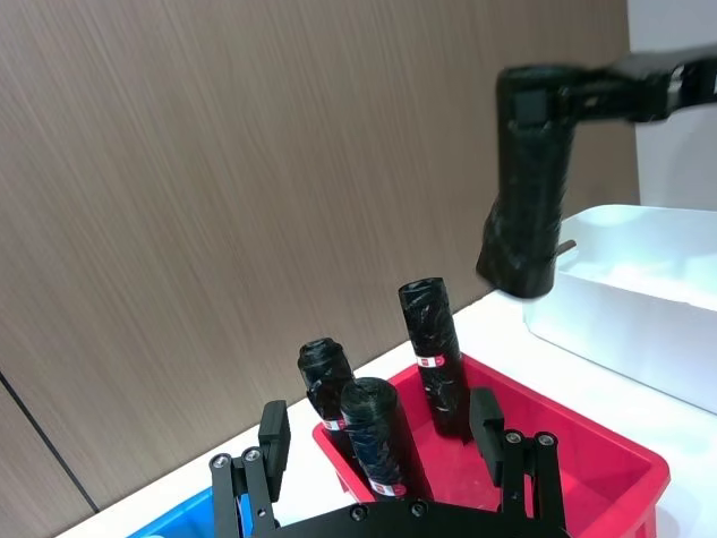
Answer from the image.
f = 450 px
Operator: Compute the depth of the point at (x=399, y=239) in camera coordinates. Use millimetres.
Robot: 624 mm.
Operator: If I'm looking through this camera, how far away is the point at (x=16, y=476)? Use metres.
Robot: 0.463 m.
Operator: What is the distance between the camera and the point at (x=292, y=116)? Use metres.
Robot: 0.532 m.
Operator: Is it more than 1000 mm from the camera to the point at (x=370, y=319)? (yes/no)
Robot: No.
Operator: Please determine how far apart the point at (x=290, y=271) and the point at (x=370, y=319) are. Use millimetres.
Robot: 139 mm.
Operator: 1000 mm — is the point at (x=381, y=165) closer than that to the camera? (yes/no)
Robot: Yes.
